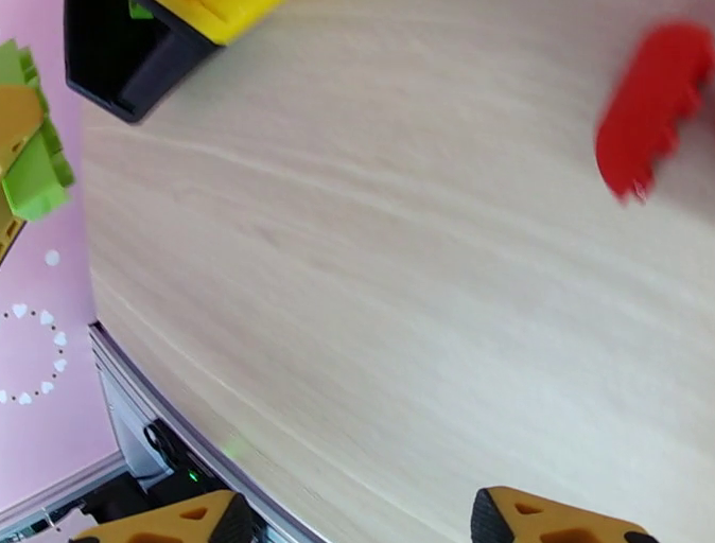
Estimate how far from the lens the spot at pixel (540, 159) is. No need to be exact. Tell me briefly.
Somewhere near 15 cm.
Find the red bricks and give the pixel.
(652, 106)
How far away from the viewer does the spot at pixel (27, 151) sit? No need to be exact. Tell me briefly.
Maybe 11 cm.
